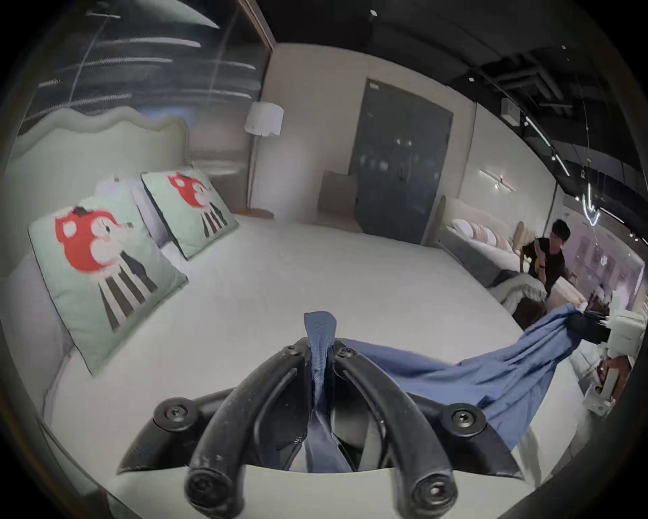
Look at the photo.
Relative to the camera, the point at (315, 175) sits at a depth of 245.4cm.
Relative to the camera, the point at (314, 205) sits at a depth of 264.3cm.
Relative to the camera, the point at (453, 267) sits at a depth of 104.1cm.
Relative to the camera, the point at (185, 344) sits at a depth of 32.9cm.
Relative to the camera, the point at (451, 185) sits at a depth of 251.9cm.
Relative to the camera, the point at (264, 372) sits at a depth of 7.0cm.
